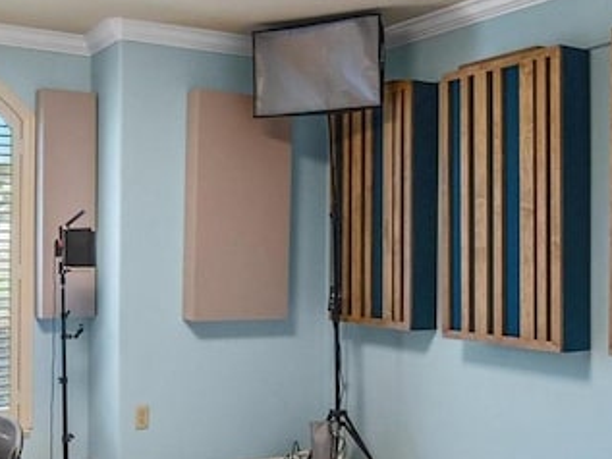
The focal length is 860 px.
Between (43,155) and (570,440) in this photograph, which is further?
(43,155)

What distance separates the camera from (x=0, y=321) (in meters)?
4.42

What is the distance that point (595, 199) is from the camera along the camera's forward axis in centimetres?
348

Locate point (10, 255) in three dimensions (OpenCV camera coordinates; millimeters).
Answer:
(-1536, 136, 4444)

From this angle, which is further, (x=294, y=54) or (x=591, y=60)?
(x=294, y=54)

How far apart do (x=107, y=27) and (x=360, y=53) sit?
1.30 m

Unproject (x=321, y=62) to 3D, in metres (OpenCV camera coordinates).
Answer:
(0.07, -0.80, 4.19)

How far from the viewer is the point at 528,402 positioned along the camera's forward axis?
3.70 meters

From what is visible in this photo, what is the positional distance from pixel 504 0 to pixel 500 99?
47 centimetres

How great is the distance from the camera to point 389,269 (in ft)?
13.9

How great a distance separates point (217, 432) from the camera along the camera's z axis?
180 inches

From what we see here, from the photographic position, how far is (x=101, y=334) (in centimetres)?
449

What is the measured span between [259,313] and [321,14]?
5.15 ft

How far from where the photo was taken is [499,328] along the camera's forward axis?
3.67 meters

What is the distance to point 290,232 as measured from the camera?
4.81 m

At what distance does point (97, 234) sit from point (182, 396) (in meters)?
0.98

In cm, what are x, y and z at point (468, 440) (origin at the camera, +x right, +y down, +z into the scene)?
(75, 98, 398)

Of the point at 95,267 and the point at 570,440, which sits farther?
the point at 95,267

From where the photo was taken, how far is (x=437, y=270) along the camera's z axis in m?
4.20

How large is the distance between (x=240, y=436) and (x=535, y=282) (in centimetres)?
193

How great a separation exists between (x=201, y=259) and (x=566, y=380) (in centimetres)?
190
